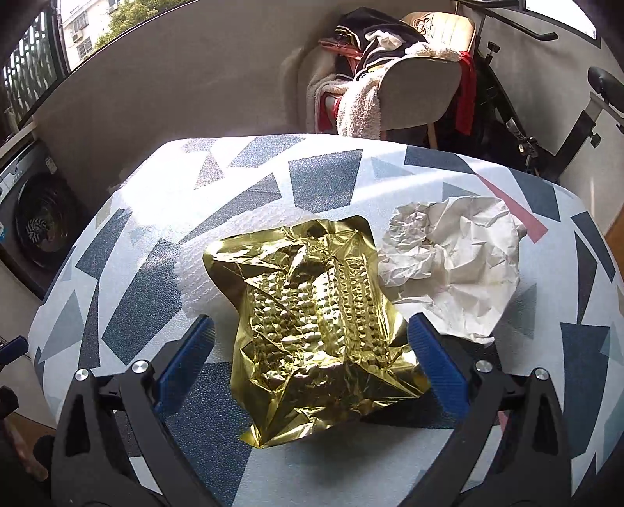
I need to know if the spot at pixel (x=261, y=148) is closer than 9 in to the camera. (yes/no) No.
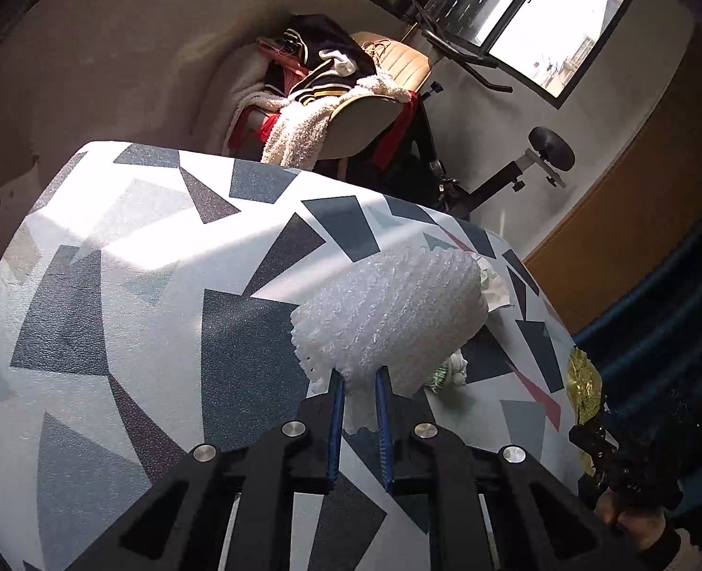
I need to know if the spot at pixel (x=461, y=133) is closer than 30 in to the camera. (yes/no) No.
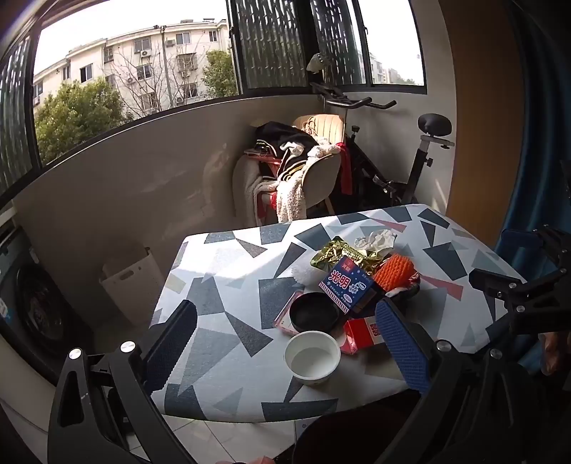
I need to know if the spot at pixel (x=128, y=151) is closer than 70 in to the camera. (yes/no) Yes.
